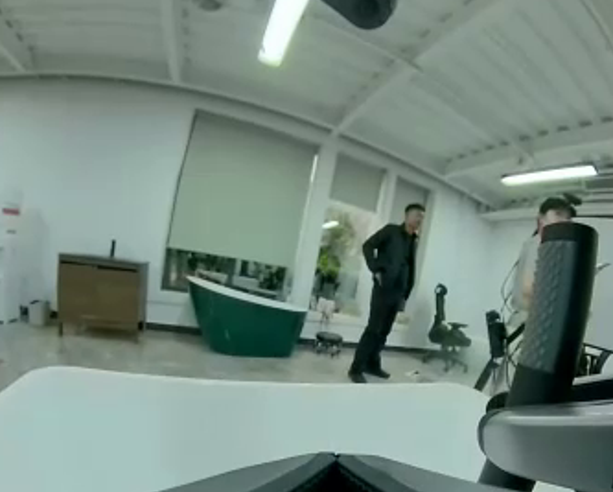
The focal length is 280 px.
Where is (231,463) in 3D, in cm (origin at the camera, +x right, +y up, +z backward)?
(-19.5, -50.5, -51.9)

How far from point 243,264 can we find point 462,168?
3.022m

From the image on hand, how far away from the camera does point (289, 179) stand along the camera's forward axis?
3.387 metres

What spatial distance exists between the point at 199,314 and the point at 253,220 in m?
1.281

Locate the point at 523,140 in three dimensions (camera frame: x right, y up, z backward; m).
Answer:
(2.316, 1.289, -2.573)

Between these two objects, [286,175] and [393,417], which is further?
[286,175]

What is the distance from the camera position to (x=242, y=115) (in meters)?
3.148

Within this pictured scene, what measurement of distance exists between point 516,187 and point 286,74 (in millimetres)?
3477

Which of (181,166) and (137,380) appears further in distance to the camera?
(181,166)

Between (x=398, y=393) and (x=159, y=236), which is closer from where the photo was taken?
(x=398, y=393)

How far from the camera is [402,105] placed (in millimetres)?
2830

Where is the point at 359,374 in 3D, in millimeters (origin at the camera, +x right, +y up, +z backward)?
(500, -1201, -2366)

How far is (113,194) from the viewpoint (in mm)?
2668

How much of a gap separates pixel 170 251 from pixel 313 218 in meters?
1.672

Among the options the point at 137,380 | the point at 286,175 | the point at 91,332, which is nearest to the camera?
the point at 137,380

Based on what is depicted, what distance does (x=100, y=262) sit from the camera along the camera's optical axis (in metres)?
2.107

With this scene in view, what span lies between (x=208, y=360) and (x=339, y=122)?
113.10 inches

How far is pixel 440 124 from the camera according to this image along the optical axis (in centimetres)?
292.6

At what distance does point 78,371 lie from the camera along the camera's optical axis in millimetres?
513

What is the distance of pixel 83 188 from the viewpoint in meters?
2.545

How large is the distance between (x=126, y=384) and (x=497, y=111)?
3.374 m

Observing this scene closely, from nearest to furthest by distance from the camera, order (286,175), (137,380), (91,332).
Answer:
(137,380) → (91,332) → (286,175)

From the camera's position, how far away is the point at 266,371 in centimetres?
219.0
